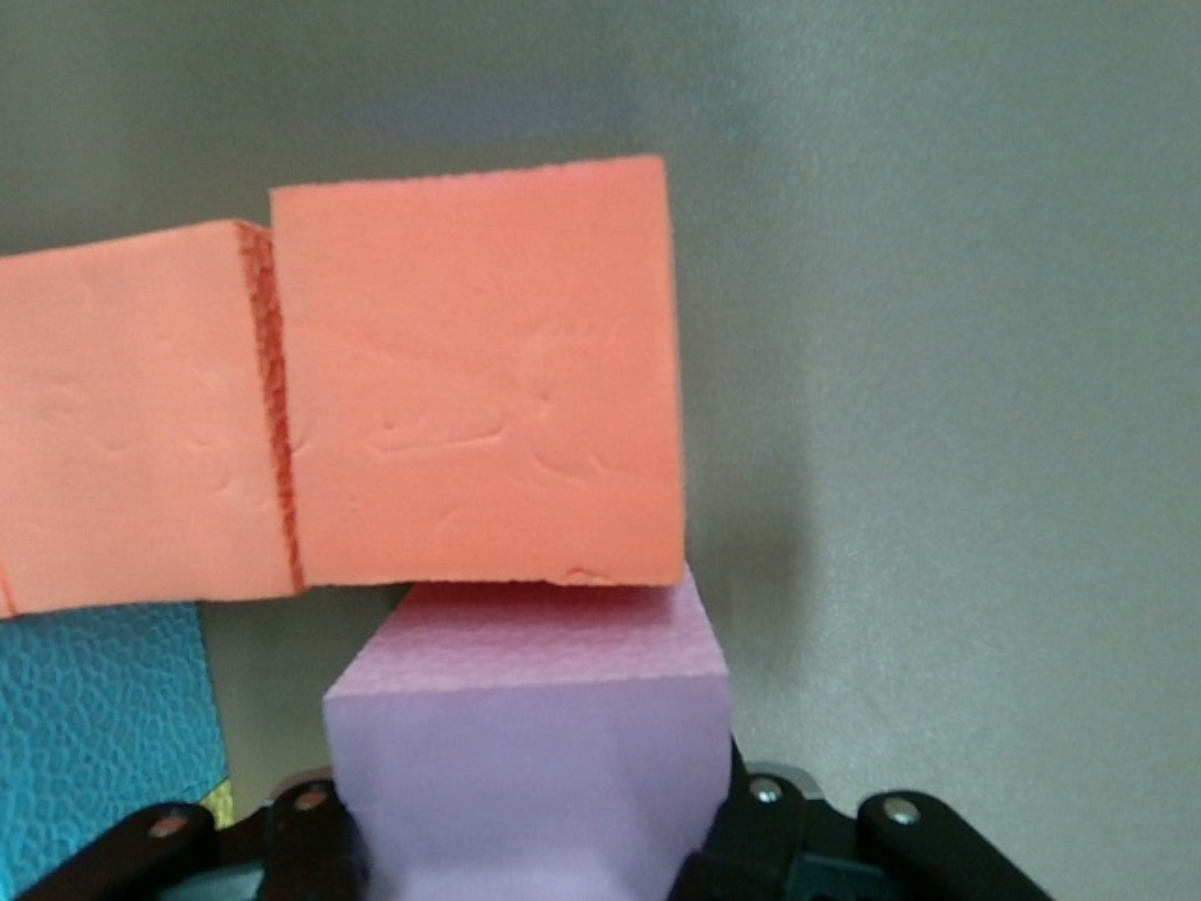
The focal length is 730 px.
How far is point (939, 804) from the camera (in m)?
0.106
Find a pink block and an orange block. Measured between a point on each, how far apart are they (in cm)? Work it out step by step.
Pink block: pixel (532, 733), depth ≈ 10.4 cm
Orange block: pixel (481, 320), depth ≈ 10.4 cm
Offset across the image ≈ 5.9 cm
Depth offset = 10.4 − 10.4 = 0.0 cm
Total distance = √(offset across the image² + depth offset²) = √(5.9² + 0.0²) = 5.9 cm
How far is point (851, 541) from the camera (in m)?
0.160
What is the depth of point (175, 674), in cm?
16.9
